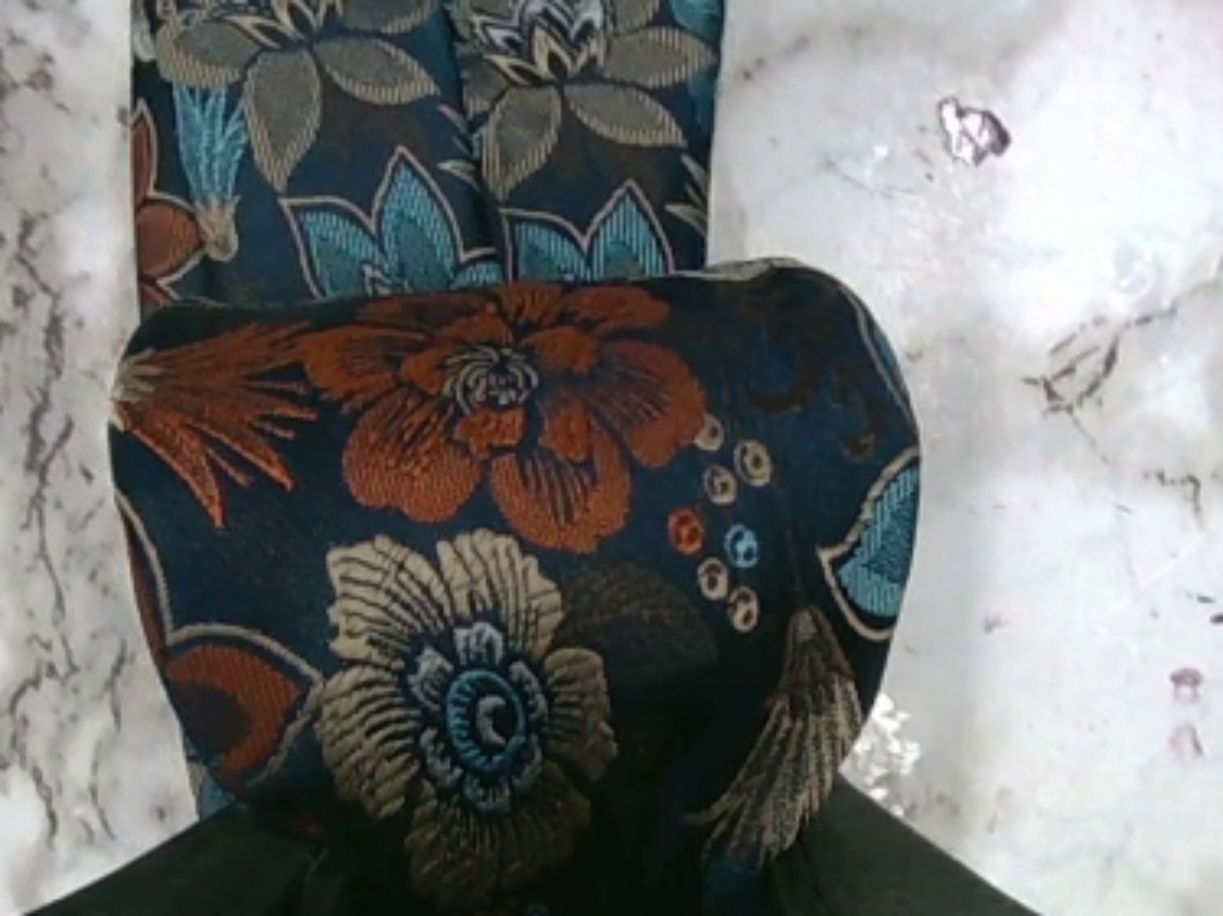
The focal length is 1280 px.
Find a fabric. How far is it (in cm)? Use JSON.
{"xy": [520, 519], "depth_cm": 8.7}
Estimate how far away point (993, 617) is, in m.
0.164
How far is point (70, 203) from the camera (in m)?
0.153
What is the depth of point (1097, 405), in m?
0.164
